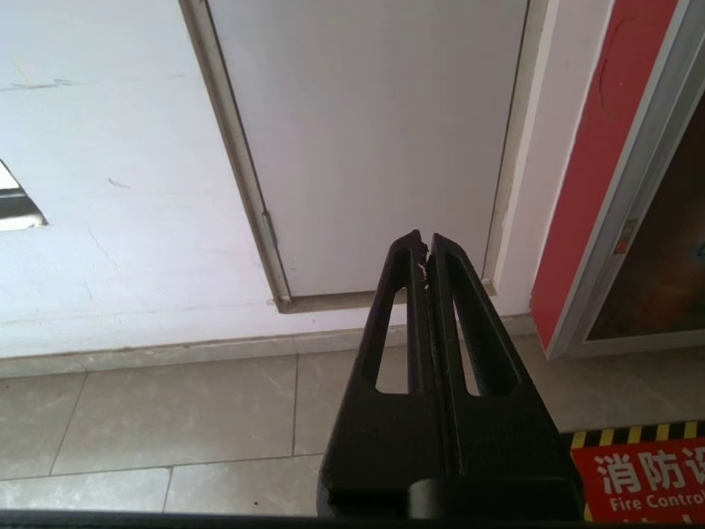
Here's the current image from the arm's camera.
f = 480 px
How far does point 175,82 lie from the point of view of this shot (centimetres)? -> roughly 82.4 centimetres
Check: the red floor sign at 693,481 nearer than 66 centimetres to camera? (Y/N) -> N
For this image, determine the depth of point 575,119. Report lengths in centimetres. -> roughly 87.2 centimetres
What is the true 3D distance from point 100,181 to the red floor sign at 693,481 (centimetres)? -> roughly 143.7 centimetres
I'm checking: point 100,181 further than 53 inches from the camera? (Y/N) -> N
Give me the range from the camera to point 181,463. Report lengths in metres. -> roughly 1.236 metres
